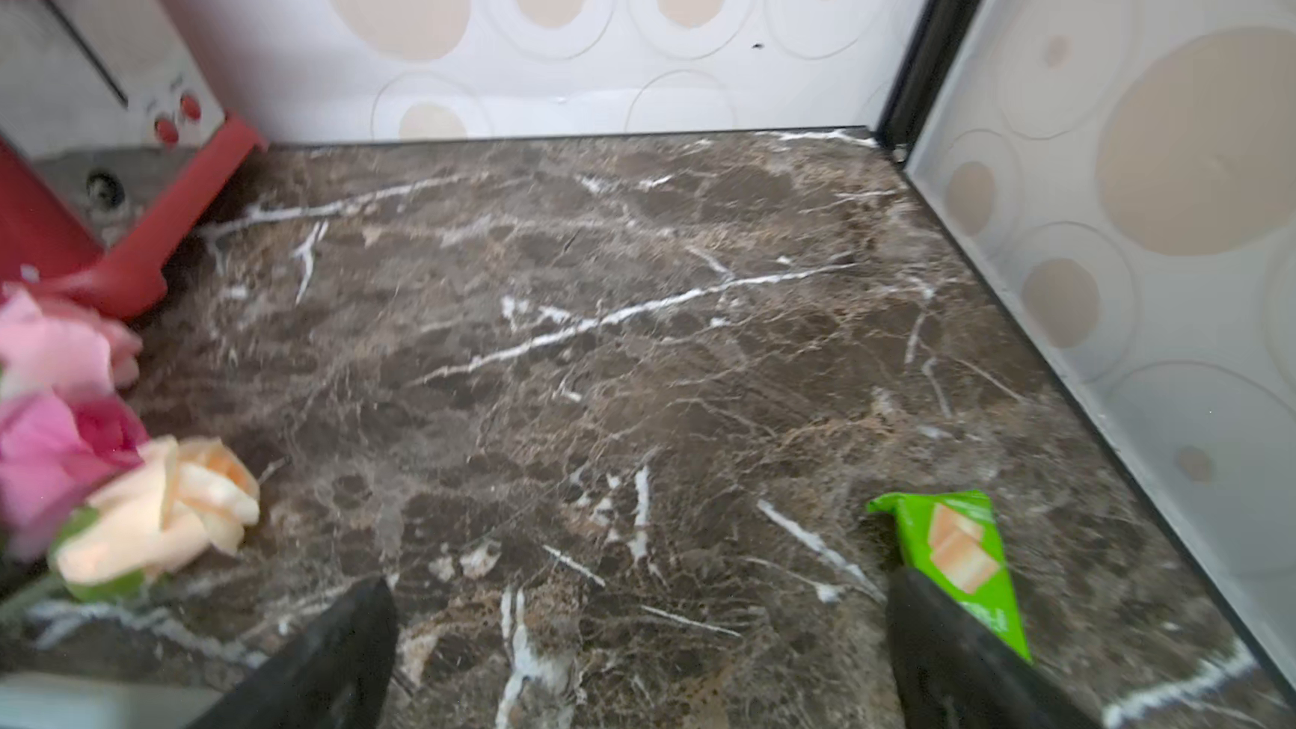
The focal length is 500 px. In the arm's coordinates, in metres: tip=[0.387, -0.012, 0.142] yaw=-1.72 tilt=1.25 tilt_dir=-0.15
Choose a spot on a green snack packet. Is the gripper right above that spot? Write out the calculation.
Green snack packet: at (958, 561)
Spot straight below the gripper: (641, 719)
Offset right in the picture ≈ 0.122 m
Offset up in the picture ≈ 0.044 m
Picture right, in the arm's axes = (cos(yaw), sin(yaw)) = (cos(-1.72), sin(-1.72)) = (-0.149, -0.989)
Picture up, in the arm's axes = (-sin(yaw), cos(yaw)) = (0.989, -0.149)
Move = offset right × picture right + offset up × picture up = 0.122 × (-0.149, -0.989) + 0.044 × (0.989, -0.149) = (0.025, -0.127) m
Goal = tip + move = (0.387, -0.012) + (0.025, -0.127) = (0.412, -0.139) m
Distance to move = √(0.025² + (-0.127)²) = 0.129 m
Lined up (within 0.02 m)? 0.129 ≥ 0.02, so no
